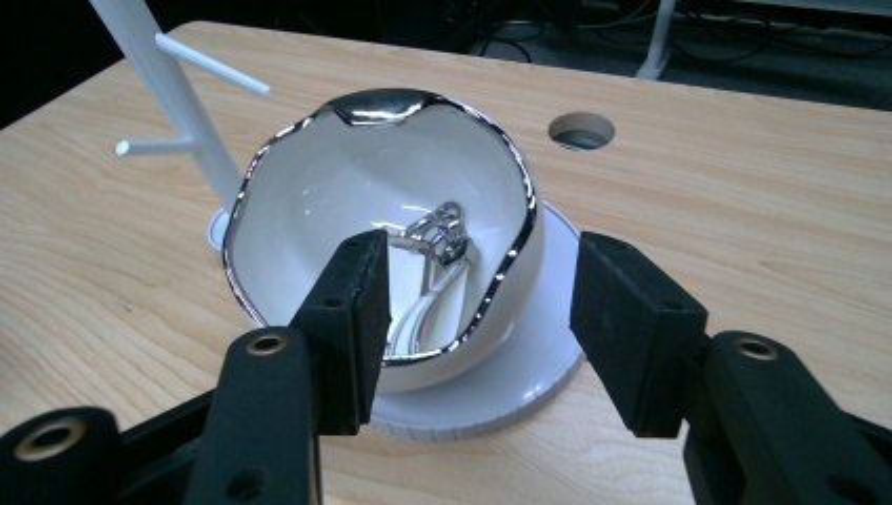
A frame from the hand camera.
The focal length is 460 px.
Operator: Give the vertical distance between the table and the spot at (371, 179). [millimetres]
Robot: 59
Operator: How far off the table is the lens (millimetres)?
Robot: 219
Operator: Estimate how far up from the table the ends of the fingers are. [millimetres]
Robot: 127
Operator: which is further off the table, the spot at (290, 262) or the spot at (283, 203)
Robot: spot at (283, 203)
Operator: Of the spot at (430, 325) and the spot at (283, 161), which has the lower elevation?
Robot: spot at (430, 325)
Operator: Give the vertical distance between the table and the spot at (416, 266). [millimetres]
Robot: 37
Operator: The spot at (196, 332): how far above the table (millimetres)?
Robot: 0
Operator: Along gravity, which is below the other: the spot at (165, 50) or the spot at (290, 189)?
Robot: spot at (290, 189)
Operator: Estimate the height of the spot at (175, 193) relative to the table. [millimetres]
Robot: 0
